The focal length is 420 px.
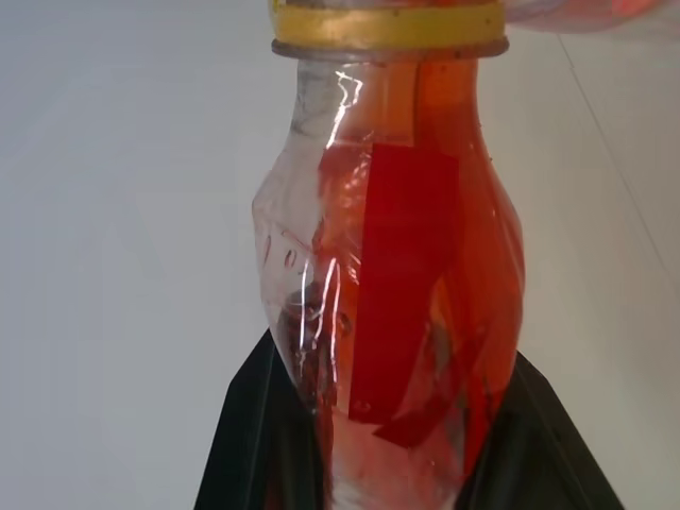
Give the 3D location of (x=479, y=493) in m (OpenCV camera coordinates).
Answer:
(0.023, 0.039, 0.068)

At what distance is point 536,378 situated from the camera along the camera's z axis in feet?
0.246

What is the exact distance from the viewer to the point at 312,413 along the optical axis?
6.5cm

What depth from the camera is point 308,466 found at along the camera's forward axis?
0.205 ft

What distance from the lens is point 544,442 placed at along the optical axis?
0.064m

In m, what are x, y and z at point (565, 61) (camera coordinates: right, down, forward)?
(0.140, -0.122, 0.256)

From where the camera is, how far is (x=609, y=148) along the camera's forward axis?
0.247m

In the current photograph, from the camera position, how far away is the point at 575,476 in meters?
0.060

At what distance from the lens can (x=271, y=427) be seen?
6.3cm

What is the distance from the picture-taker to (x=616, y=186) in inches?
9.73

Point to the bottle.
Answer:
(393, 267)
